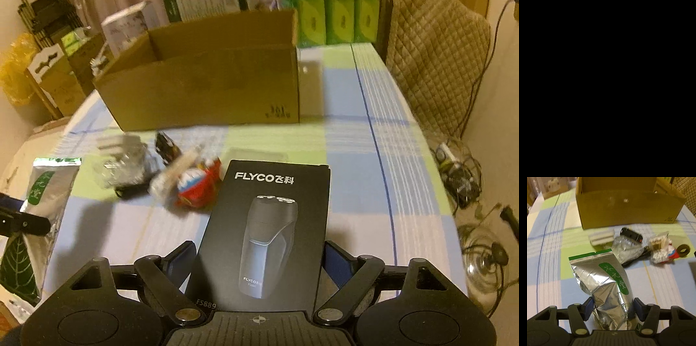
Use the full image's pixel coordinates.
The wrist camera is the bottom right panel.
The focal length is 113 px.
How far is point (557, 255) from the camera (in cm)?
27.9
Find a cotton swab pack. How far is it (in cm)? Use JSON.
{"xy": [659, 248], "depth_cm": 25.6}
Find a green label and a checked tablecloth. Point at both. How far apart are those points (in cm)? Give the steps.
Green label: pixel (617, 278), depth ≈ 13.9 cm
Checked tablecloth: pixel (549, 267), depth ≈ 26.4 cm
Difference in the image plane ≈ 17.7 cm
Depth difference = 26.4 - 13.9 = 12.5 cm
Distance = sqrt(difference in the image plane^2 + depth difference^2) = sqrt(17.7^2 + 12.5^2) = 21.7 cm
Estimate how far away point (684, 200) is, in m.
0.25
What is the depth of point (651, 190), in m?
0.41
